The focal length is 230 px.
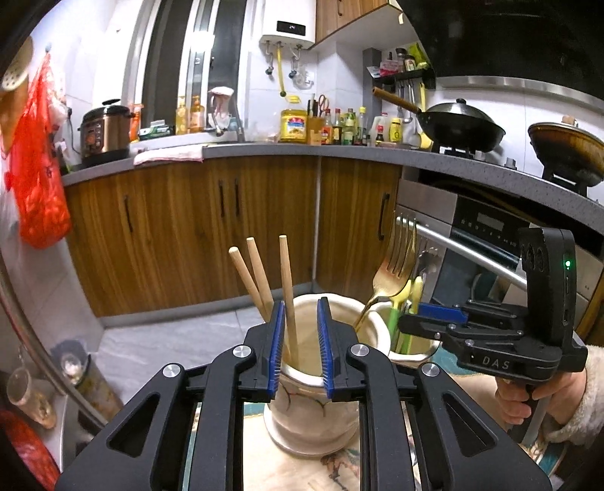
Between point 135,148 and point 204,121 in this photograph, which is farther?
point 204,121

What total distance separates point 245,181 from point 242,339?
0.682 metres

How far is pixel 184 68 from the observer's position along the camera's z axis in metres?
1.045

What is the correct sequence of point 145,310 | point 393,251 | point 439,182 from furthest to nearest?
point 145,310
point 439,182
point 393,251

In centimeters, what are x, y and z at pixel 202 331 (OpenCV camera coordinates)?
(-46.8, 37.7, 96.9)

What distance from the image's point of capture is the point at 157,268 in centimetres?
86.3

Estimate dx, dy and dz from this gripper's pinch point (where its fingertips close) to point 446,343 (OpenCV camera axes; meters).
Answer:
(0.104, 0.032, 0.004)

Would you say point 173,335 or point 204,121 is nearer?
point 173,335

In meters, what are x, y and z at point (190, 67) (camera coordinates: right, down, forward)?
(-0.754, -1.229, 1.065)

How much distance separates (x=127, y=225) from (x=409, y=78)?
1.533 metres

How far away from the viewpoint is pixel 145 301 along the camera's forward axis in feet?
2.918

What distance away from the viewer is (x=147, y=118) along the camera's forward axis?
1.070 meters

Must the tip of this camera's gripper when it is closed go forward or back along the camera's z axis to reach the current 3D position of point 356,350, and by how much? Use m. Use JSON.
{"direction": "back", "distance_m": 0.053}

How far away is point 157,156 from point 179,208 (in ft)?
0.760

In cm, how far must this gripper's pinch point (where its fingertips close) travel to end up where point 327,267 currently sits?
97.0

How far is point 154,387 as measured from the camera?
0.173 feet

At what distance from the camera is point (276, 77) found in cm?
120.3

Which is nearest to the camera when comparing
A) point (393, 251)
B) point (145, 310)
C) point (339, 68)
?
point (393, 251)

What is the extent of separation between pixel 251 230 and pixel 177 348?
0.626 meters

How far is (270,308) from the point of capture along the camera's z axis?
0.129 meters

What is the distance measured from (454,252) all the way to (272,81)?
4.695 ft

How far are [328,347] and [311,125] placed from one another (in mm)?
1403

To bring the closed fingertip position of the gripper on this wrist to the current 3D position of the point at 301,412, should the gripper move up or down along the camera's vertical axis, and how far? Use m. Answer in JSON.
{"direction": "down", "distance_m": 0.071}

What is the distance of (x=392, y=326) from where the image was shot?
214 mm

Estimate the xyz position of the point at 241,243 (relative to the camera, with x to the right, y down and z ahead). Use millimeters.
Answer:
(-265, -31, 995)

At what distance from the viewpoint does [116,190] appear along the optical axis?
26.31 inches

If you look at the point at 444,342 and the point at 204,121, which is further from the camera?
the point at 204,121
